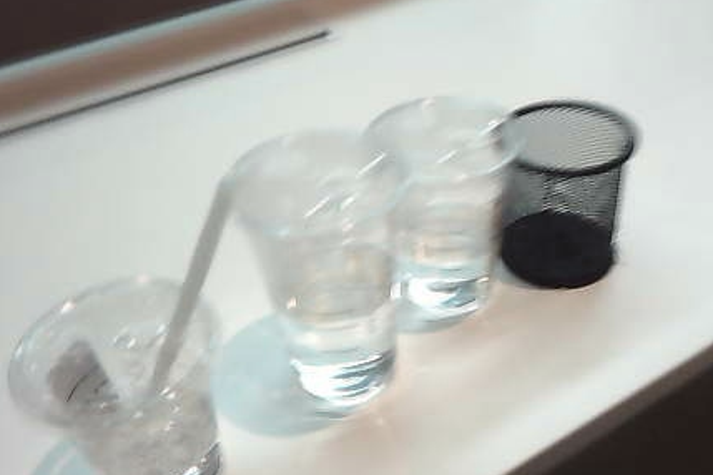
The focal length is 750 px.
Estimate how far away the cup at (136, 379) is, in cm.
39.8
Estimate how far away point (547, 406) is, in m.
0.448
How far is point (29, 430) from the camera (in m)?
0.459
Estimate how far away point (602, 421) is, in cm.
44.6
